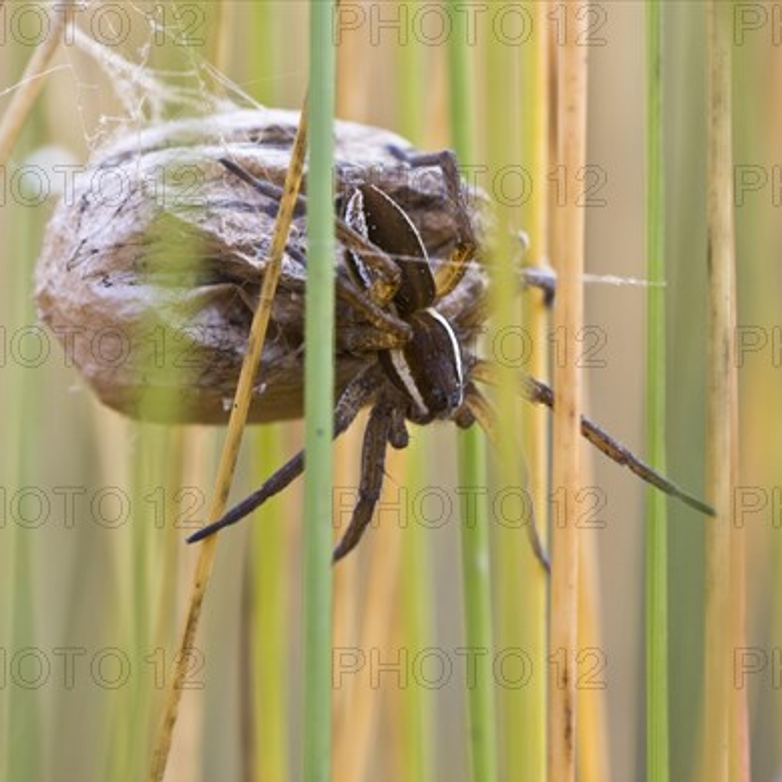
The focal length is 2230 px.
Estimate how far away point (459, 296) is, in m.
0.227
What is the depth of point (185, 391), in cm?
21.6
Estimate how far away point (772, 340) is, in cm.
26.5
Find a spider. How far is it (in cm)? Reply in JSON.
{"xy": [409, 340], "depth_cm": 21.7}
